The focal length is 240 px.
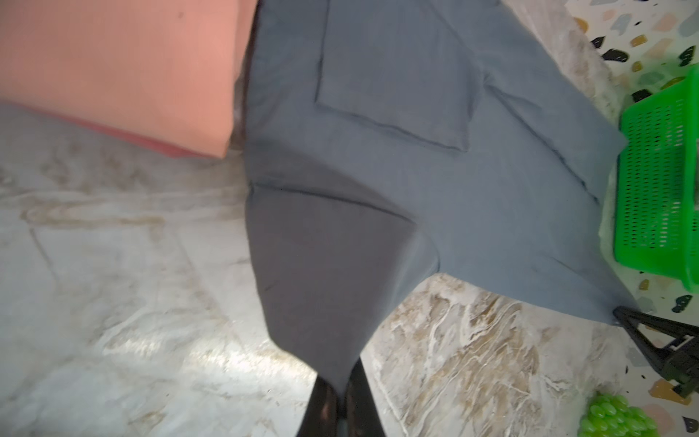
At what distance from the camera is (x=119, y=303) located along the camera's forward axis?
179 millimetres

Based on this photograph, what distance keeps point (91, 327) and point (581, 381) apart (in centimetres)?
69.6

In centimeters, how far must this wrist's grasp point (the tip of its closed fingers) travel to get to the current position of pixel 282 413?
18.3

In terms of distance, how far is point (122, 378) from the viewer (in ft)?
0.591

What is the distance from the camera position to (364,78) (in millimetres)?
230

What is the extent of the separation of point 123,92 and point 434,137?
262 mm

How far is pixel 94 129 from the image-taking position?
0.535 feet

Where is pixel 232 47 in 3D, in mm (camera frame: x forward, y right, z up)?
(153, -70, 105)

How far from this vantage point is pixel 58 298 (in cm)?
16.5

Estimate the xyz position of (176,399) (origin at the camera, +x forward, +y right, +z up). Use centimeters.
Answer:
(19.4, -13.4, -12.8)

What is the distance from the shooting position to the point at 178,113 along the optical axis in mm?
150

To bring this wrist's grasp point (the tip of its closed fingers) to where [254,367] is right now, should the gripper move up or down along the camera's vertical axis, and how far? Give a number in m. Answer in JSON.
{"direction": "down", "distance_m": 0.066}

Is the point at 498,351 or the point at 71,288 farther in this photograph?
the point at 498,351

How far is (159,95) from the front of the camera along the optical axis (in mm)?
143

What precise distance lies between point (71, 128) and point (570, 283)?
61.2cm

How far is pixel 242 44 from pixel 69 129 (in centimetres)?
12.9

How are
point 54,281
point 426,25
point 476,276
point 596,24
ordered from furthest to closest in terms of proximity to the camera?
point 596,24, point 476,276, point 426,25, point 54,281

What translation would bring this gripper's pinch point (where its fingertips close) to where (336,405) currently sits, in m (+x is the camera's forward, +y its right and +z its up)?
(-0.024, -0.002, 0.003)

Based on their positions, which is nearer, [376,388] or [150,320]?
[150,320]

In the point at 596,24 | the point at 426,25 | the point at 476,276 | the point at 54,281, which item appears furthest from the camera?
the point at 596,24

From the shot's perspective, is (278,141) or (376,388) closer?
(278,141)

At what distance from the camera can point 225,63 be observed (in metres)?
0.153

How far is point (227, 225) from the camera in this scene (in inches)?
8.10

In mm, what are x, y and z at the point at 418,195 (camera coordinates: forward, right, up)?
(270, 80, 32)

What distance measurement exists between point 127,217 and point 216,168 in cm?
6.9

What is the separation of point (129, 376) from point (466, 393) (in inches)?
14.40

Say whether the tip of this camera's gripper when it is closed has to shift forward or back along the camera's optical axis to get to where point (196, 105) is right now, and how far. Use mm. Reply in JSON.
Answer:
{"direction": "forward", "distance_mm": 59}
